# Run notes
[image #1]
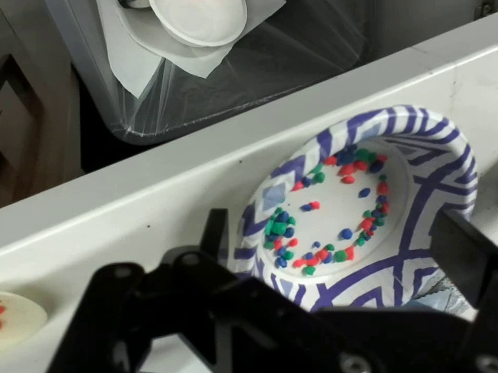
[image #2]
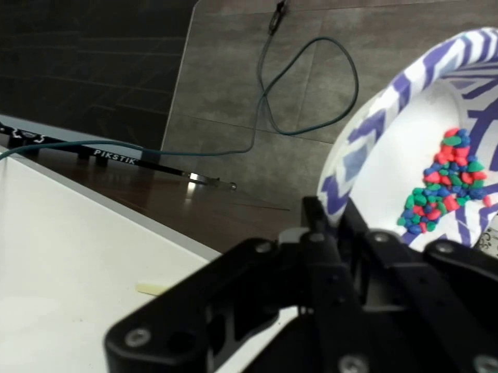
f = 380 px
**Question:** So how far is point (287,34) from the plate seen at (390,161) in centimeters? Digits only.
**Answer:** 140.7

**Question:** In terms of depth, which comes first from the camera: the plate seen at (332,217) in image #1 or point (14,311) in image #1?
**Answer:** point (14,311) in image #1

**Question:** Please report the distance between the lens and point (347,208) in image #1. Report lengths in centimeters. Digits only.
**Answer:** 23.0

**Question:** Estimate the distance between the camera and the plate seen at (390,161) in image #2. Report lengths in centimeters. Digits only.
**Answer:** 19.4

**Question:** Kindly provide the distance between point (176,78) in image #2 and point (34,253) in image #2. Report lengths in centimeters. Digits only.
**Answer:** 140.4

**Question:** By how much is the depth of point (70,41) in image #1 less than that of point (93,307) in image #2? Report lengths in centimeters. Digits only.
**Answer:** 9.2

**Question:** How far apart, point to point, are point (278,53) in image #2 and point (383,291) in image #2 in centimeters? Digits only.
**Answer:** 149.6

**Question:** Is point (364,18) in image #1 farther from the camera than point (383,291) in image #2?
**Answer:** yes

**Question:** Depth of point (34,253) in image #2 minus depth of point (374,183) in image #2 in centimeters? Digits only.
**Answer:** 44.0

